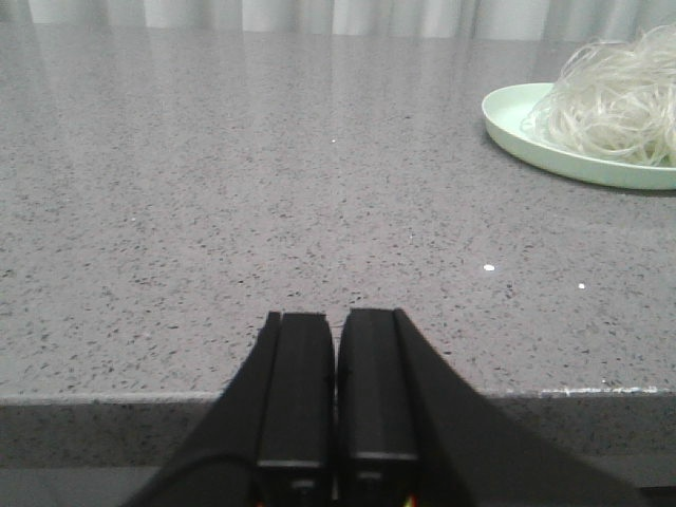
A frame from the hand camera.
Tell me how far into the scene the spot at column 375, row 360 sits, measured from the camera. Report lengths in cm. 9.7 cm
Quick sanity check: the spot at column 407, row 455 more than 5.4 cm out from the camera? yes
What's the distance from my viewpoint to the spot at column 354, row 392, in cm? 8.8 cm
How distant is the spot at column 354, row 392 from the spot at column 643, row 38, in cm? 40.9 cm
Which of the spot at column 265, row 192 and the spot at column 484, row 285 is the camera farther from? the spot at column 265, row 192
